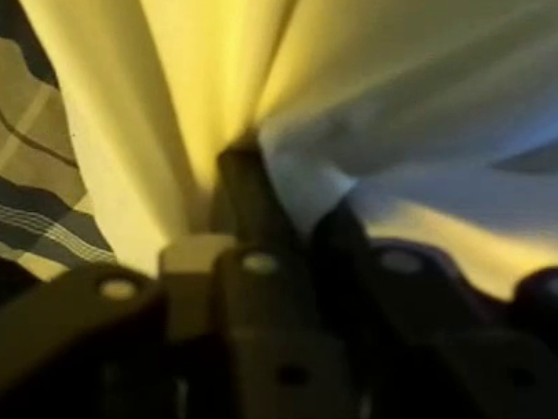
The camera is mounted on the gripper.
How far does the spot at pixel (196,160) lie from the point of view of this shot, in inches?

Somewhere near 6.6 in.

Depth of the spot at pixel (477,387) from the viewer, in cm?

Close to 10.2 cm.

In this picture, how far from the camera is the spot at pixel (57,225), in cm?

I'd say 92.1 cm.

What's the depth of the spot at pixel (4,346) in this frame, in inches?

I'd say 4.2 in.

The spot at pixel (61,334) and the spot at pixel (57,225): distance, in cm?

I'd say 83.1 cm.

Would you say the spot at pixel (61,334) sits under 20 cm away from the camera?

yes

